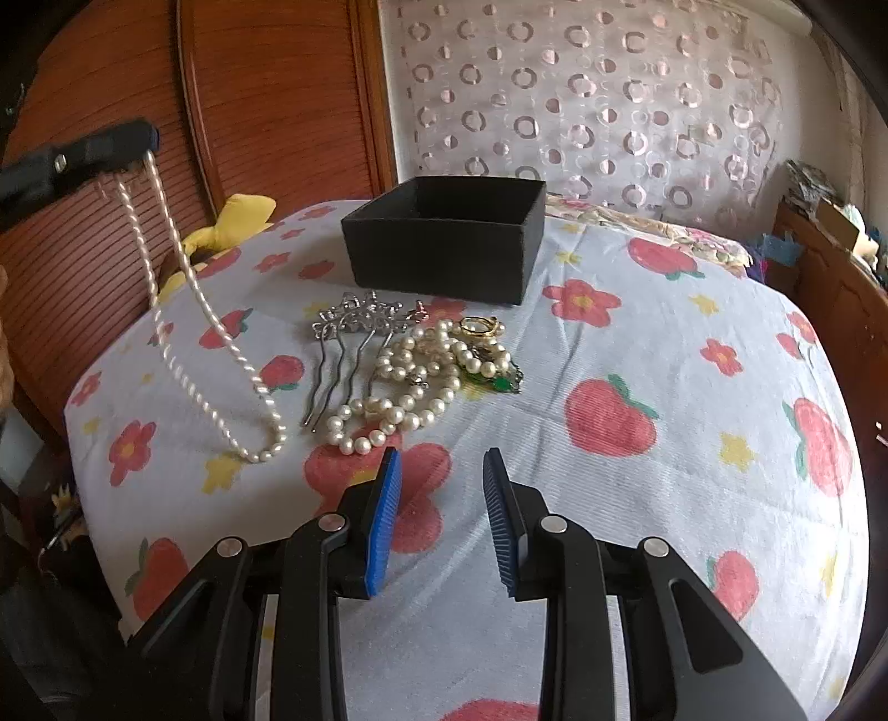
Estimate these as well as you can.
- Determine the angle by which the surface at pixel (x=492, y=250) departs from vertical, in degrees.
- Approximately 1 degree.
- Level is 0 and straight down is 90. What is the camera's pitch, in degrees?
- Approximately 43 degrees.
